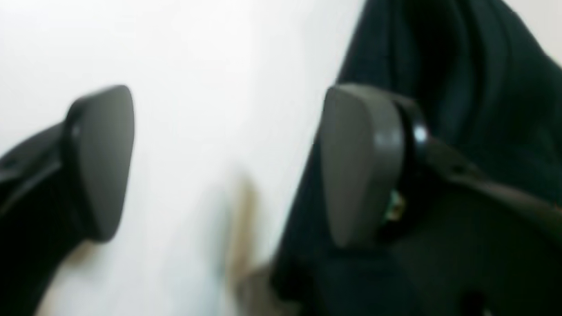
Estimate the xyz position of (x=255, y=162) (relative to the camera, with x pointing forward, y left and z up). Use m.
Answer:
(0.163, 0.011, -0.002)

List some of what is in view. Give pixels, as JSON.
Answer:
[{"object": "T-shirt", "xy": [462, 66]}]

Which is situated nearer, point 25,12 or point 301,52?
point 25,12

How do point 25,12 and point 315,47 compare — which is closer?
point 25,12

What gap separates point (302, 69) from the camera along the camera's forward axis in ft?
0.58

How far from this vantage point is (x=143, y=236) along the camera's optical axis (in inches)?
5.35

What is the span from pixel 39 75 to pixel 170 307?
97 mm

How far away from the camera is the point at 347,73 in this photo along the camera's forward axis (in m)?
0.19

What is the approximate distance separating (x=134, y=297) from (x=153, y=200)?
0.116ft

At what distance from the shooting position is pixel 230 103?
15.4 centimetres

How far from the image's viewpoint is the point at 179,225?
0.14 m

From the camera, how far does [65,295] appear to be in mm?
121

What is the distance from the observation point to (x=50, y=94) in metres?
0.11

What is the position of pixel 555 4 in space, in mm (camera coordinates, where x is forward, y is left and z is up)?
(357, -243, 138)

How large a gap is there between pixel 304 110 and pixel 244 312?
0.308ft

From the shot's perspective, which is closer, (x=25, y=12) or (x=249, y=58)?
(x=25, y=12)

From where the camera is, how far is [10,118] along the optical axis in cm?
10.7

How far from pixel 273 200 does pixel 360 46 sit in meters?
0.09
